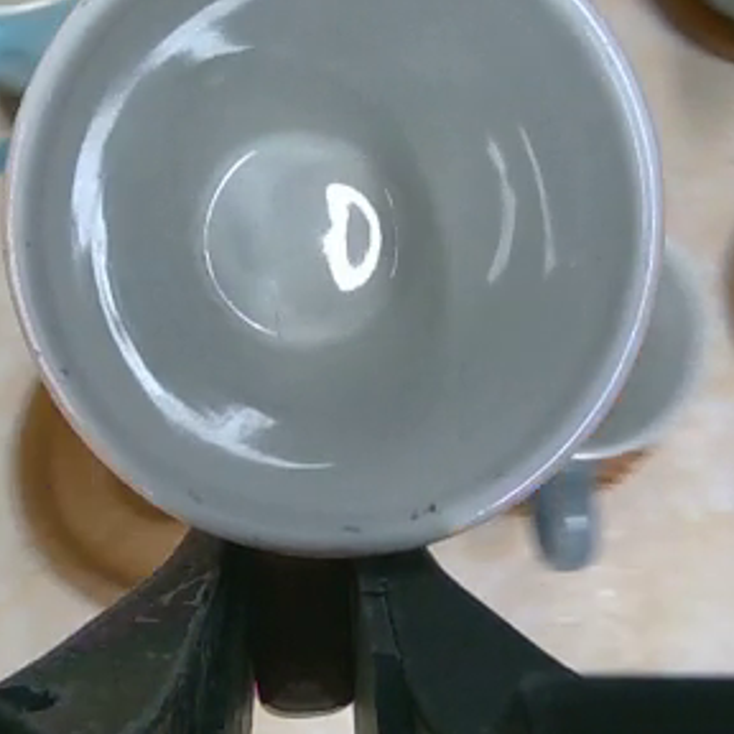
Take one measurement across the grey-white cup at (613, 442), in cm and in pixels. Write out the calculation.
Actual size ≈ 8.5 cm
Endpoints: (550, 561), (698, 284)
Size in pixels = √((698 - 550)² + (561 - 284)²) = 314 px
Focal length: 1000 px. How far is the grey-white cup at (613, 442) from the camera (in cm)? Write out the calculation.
Distance from the camera = focal length · actual size / size in pixels = 1000 · 8.5 / 314 = 27.1 cm
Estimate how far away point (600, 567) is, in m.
0.346
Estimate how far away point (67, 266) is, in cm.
10.5
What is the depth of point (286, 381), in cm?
11.8
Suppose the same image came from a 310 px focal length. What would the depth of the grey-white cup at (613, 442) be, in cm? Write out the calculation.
Distance from the camera = focal length · actual size / size in pixels = 310 · 8.5 / 314 = 8.4 cm
